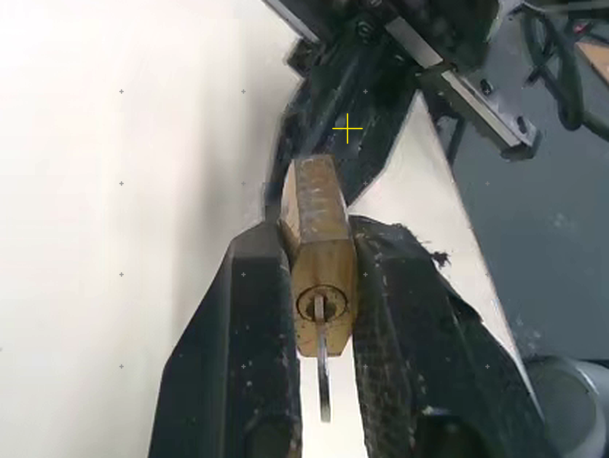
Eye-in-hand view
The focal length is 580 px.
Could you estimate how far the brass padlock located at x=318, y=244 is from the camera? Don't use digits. Nine centimetres
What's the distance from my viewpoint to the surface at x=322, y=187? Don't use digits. Ten centimetres
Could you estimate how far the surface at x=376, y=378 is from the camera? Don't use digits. Eight centimetres
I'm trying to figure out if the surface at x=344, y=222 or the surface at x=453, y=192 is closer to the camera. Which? The surface at x=344, y=222
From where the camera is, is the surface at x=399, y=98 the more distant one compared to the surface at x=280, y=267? Yep
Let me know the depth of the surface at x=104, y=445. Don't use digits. Eighteen centimetres
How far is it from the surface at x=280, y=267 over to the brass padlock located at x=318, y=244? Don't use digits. One centimetre
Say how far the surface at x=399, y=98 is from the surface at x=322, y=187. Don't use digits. Nine centimetres
